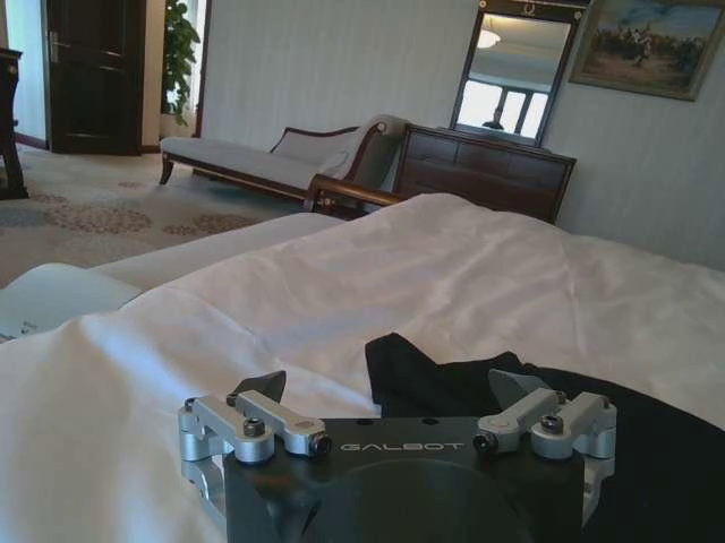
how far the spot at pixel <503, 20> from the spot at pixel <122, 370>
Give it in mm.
roughly 3626 mm
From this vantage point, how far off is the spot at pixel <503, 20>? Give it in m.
roughly 3.186 m
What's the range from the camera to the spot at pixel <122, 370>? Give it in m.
roughly 0.339 m
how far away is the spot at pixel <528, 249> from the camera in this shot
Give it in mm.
roughly 1063 mm
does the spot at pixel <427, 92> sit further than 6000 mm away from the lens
nope
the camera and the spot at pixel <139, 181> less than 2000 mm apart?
nope
